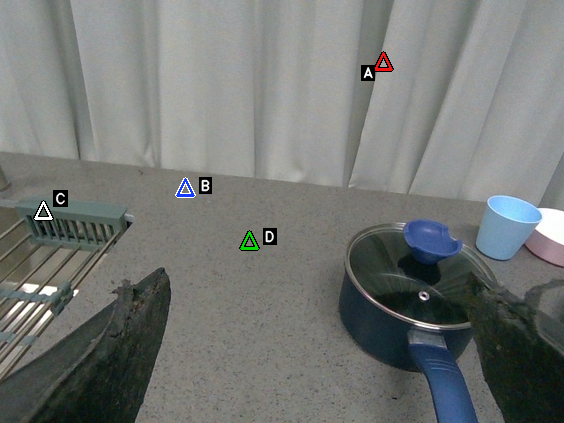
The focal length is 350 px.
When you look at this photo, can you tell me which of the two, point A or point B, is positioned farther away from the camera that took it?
Point B.

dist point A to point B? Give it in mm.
425 millimeters.

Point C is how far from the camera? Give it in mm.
611 millimeters.

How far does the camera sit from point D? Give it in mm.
565 millimeters.

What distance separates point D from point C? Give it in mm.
373 millimeters.

